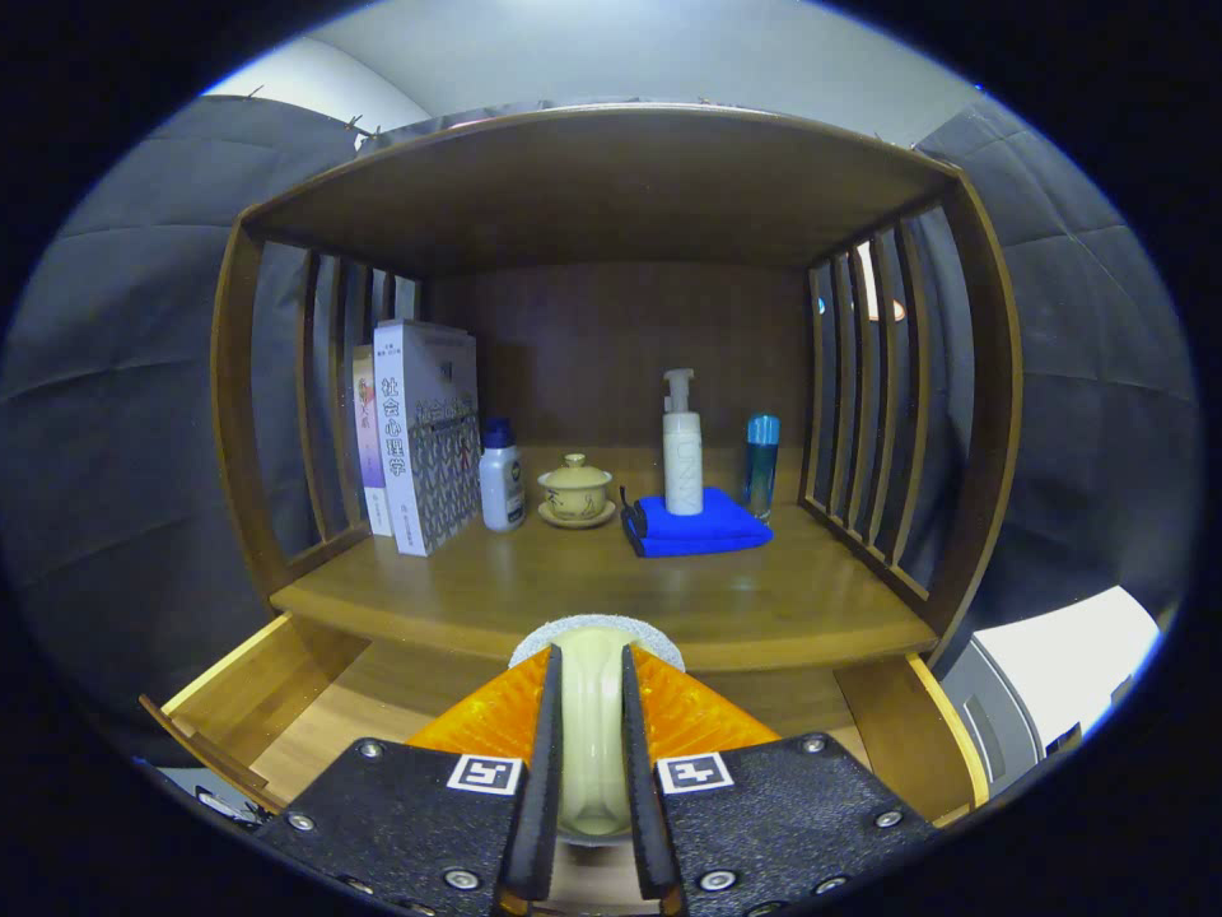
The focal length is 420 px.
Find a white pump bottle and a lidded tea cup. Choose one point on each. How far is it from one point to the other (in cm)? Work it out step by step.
White pump bottle: at (682, 445), depth ≈ 44.3 cm
Lidded tea cup: at (577, 490), depth ≈ 43.1 cm
Offset in the image plane ≈ 12.7 cm
Depth offset = 44.3 - 43.1 = 1.2 cm
Distance = sqrt(offset in the image plane^2 + depth offset^2) = sqrt(12.7^2 + 1.2^2) = 12.8 cm
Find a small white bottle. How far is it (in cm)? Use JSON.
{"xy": [500, 478], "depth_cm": 42.5}
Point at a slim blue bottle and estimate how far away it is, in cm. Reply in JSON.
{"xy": [761, 461], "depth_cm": 42.4}
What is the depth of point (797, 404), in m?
0.49
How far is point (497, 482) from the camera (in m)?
0.43
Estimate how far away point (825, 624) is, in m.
0.24
